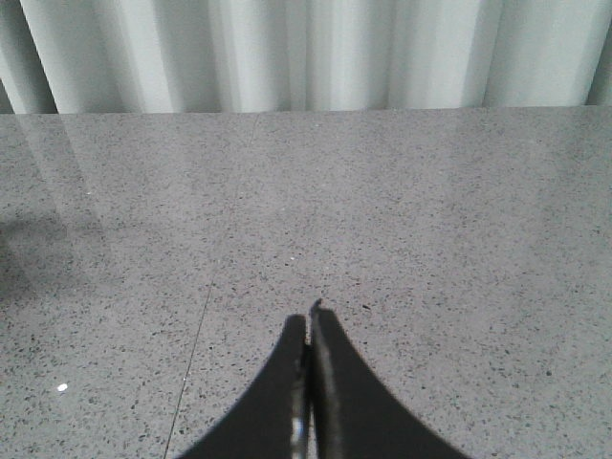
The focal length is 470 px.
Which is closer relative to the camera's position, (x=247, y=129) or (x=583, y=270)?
(x=583, y=270)

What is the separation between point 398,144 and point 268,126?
0.168 meters

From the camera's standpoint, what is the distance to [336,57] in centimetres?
61.7

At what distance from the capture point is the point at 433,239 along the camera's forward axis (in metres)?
0.420

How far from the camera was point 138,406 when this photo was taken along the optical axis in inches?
11.69

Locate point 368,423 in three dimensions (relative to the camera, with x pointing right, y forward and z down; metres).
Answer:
(0.010, 0.069, 0.030)

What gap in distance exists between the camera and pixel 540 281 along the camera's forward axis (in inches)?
14.78

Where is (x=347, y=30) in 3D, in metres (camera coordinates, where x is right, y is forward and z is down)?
(0.056, 0.592, -0.236)

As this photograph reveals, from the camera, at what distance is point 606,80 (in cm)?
64.8

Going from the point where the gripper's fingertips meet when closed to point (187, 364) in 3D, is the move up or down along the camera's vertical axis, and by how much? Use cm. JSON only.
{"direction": "down", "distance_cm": 6.7}

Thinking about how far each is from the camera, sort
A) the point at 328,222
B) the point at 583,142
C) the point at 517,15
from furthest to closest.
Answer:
the point at 517,15
the point at 583,142
the point at 328,222

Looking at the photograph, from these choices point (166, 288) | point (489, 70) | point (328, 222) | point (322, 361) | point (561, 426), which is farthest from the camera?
point (489, 70)

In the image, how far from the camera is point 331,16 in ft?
1.929

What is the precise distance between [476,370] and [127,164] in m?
0.419

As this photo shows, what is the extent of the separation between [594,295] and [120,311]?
362mm

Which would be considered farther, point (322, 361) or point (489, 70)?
point (489, 70)

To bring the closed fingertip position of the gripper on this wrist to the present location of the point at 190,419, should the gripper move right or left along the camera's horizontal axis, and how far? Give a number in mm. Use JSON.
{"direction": "left", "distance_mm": 72}

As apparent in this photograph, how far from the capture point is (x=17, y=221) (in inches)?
18.00

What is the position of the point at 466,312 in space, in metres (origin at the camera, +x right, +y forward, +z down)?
(0.121, 0.352, 0.070)

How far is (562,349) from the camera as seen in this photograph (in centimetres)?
32.4

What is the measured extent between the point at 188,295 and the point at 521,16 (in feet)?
1.760

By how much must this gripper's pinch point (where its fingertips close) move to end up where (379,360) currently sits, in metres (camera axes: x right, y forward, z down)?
(0.048, 0.203, 0.064)

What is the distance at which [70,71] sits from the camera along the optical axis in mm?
633

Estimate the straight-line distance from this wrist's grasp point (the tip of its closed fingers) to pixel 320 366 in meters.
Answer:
0.029

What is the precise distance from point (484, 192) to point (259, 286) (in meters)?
0.253

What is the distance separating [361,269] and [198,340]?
142 millimetres

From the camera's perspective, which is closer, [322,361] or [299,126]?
[322,361]
